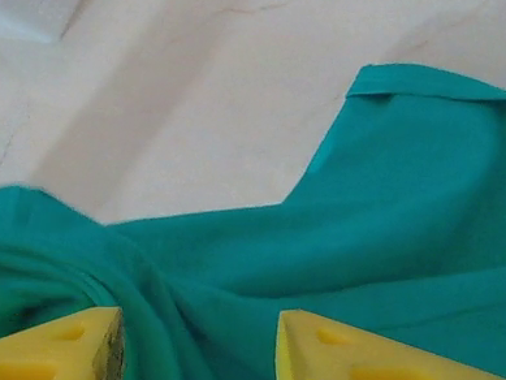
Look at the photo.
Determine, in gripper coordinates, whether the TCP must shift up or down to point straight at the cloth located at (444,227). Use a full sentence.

To aim directly at the cloth located at (444,227), the end effector must shift, in its own frame, down.

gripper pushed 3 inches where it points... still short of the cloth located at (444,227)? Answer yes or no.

Yes

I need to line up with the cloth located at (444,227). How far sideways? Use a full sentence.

Centering the tool tip on the cloth located at (444,227) calls for a sideways translation of 5.1 inches right.

